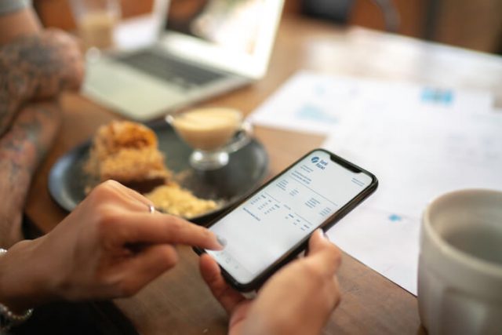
Quick one: depth of the black phone case?
Answer: 519 mm
So how far away from us is the smartphone in this picture?
Answer: 540 mm
closer one? the laptop keyboard / the metal plate
Answer: the metal plate
the depth at point column 44, row 9?
Answer: 1294 mm
